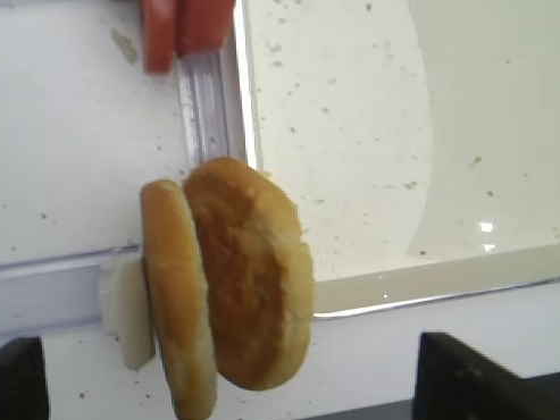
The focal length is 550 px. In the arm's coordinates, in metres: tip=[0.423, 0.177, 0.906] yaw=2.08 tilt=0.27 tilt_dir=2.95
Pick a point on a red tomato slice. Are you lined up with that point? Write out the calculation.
Red tomato slice: at (206, 19)
Where the gripper would land: (203, 317)
Error right in the image ≈ 0.005 m
Error up in the image ≈ 0.090 m
Image right, in the arm's axes = (cos(yaw), sin(yaw)) = (cos(2.08), sin(2.08)) = (-0.487, 0.873)
Image up, in the arm's axes = (-sin(yaw), cos(yaw)) = (-0.873, -0.487)
Move = error right × image right + error up × image up = 0.005 × (-0.487, 0.873) + 0.090 × (-0.873, -0.487) = (-0.081, -0.039) m
Goal = tip + move = (0.423, 0.177) + (-0.081, -0.039) = (0.342, 0.138) m
Length of the move = √((-0.081)² + (-0.039)²) = 0.090 m
Lined up (within 0.02 m)? 0.090 ≥ 0.02, so no
